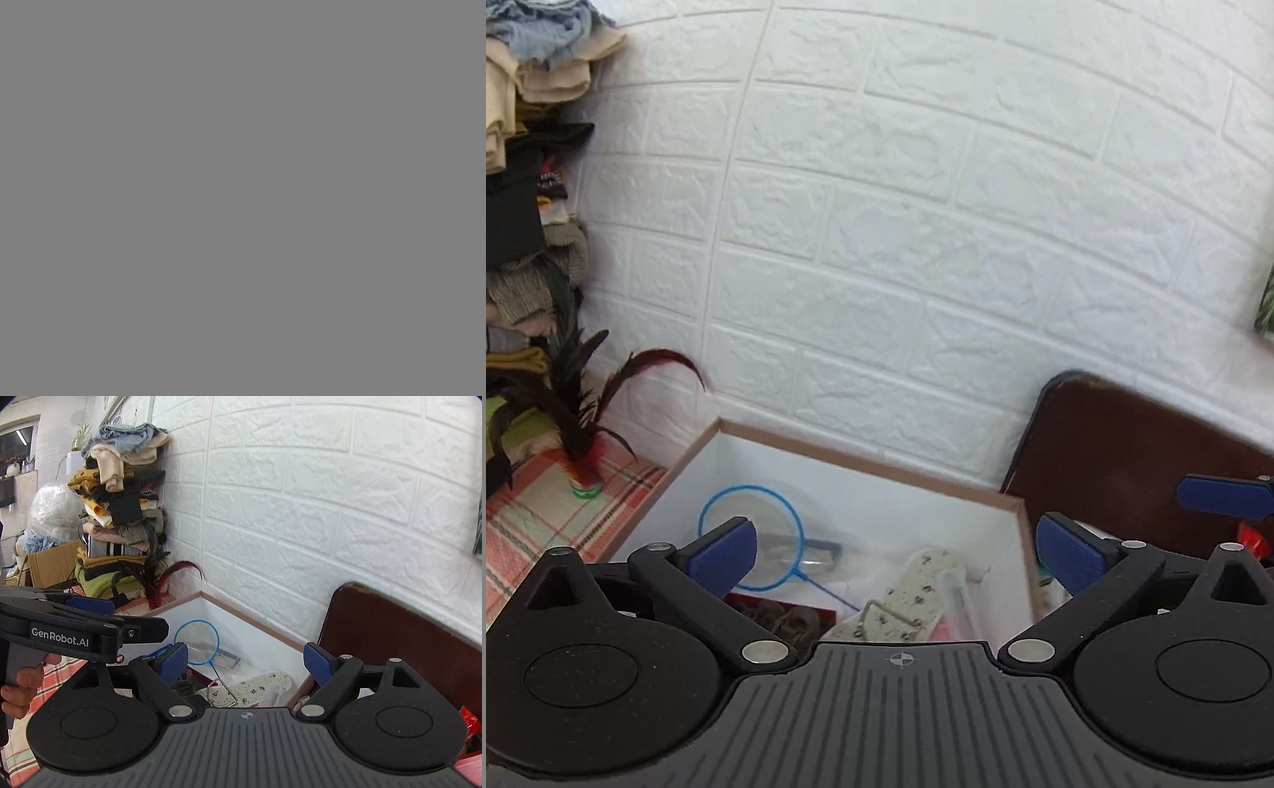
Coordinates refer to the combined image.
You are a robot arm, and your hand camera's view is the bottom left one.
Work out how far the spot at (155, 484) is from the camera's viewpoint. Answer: 55.1 cm.
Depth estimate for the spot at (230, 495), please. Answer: 40.3 cm.
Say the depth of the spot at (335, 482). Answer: 26.4 cm.
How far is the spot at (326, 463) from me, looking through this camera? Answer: 26.2 cm.
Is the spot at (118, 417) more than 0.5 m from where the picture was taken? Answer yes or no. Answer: Yes.
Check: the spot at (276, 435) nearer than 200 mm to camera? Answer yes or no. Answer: No.
